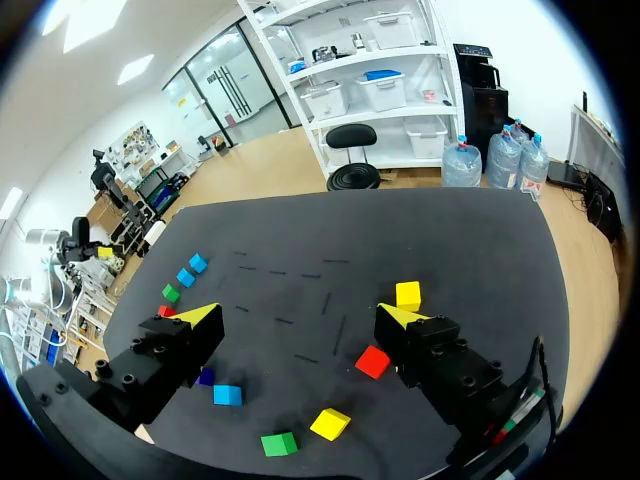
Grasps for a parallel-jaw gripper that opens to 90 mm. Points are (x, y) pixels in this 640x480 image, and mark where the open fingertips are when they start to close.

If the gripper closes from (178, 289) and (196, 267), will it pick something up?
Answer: No

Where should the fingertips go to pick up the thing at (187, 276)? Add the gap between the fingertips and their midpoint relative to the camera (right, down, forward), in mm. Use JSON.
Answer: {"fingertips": [[184, 290], [191, 269]], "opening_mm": 61, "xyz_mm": [-285, 114, 447]}

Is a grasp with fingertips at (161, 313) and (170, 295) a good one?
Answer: No

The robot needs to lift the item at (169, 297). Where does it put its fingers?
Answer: [[168, 304], [178, 286]]

